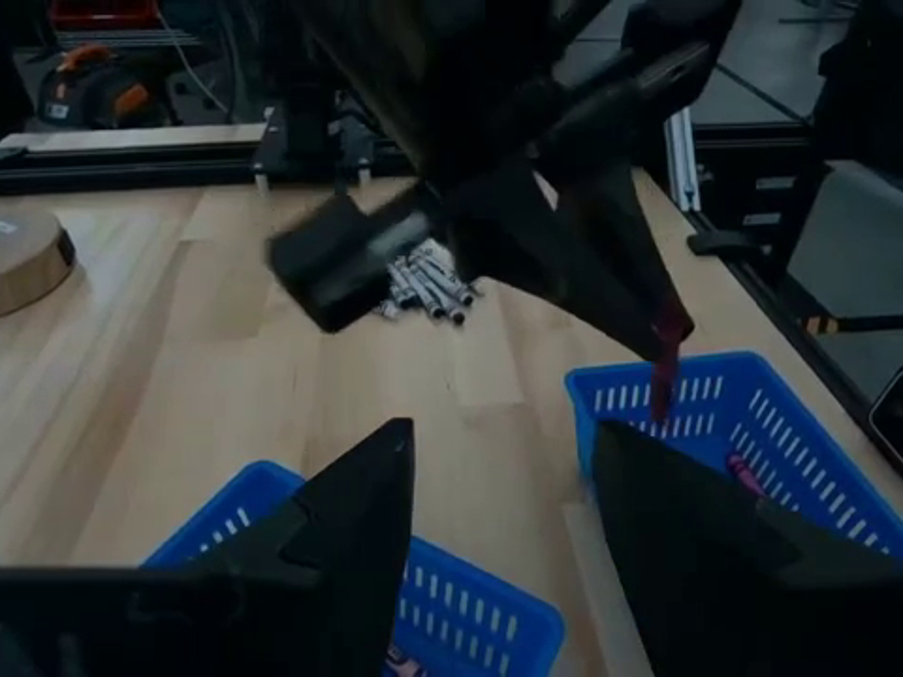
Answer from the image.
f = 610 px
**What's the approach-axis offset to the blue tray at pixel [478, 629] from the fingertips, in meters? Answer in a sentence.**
For the fingertips to be even with the blue tray at pixel [478, 629], the arm must advance 0.091 m.

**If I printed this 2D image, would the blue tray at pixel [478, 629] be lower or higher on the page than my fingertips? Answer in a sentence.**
The blue tray at pixel [478, 629] is lower in the 2D image.

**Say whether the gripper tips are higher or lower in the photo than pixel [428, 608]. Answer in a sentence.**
In the photo, the gripper tips appear higher than pixel [428, 608].

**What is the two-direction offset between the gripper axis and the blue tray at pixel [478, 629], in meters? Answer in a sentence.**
Aligning the claw with the blue tray at pixel [478, 629] in the gripper frame takes 0.003 m left and 0.133 m down.

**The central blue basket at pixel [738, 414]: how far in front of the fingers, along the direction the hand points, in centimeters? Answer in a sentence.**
Ignoring sideways offset, the central blue basket at pixel [738, 414] is ahead of the fingertips along the tool axis by 21.4 cm.

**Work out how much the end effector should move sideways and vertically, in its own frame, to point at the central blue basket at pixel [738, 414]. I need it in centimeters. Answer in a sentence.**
The alignment correction needed for the central blue basket at pixel [738, 414] in the end effector's frame is 14.7 cm right and 10.0 cm down.

